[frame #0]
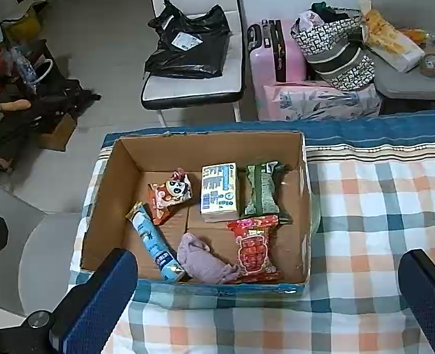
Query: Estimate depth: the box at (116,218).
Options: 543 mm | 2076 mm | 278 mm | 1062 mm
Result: 543 mm
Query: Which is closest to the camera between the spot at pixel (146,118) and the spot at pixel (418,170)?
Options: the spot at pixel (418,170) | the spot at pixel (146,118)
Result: the spot at pixel (418,170)
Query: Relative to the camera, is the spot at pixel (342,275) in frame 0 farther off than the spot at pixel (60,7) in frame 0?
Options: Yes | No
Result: No
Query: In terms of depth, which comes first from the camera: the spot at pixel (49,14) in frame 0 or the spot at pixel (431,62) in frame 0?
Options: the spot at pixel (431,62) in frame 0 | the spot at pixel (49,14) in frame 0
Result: the spot at pixel (431,62) in frame 0
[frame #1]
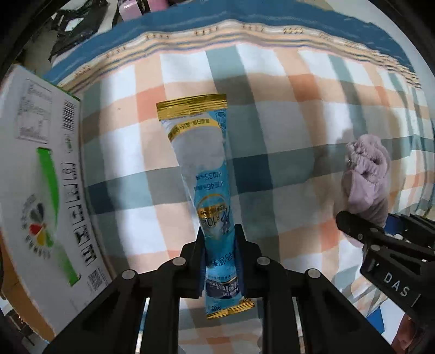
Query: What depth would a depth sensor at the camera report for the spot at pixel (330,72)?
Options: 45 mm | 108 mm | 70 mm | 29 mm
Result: 108 mm
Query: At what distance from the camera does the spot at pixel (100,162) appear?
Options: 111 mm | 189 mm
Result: 111 mm
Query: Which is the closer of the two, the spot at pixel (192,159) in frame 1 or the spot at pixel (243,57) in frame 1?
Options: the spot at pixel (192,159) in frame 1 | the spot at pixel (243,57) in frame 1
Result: the spot at pixel (192,159) in frame 1
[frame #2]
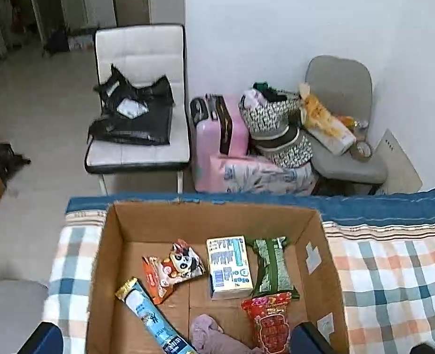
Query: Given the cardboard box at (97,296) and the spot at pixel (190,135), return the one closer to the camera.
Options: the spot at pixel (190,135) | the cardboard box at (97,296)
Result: the cardboard box at (97,296)
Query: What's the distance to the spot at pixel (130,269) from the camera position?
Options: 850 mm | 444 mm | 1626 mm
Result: 444 mm
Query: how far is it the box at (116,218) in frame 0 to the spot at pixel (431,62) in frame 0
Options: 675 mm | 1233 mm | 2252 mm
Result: 1233 mm
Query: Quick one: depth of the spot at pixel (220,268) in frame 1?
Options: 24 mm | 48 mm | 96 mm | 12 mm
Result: 96 mm
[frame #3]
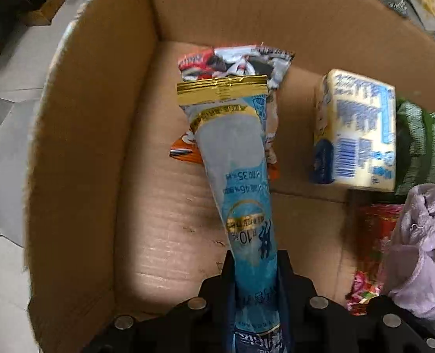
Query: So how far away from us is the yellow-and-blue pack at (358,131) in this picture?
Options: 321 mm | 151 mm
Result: 151 mm
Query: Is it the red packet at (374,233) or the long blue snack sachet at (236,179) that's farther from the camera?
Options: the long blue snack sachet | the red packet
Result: the red packet
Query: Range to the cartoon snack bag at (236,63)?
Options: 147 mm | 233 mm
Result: 147 mm
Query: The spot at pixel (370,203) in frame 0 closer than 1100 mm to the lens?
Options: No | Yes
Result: Yes
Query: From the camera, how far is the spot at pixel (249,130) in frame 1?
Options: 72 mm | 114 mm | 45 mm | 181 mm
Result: 114 mm
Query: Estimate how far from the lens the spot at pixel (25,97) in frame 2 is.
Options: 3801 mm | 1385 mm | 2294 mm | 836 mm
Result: 2294 mm
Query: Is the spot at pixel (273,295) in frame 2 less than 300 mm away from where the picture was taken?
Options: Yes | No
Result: No
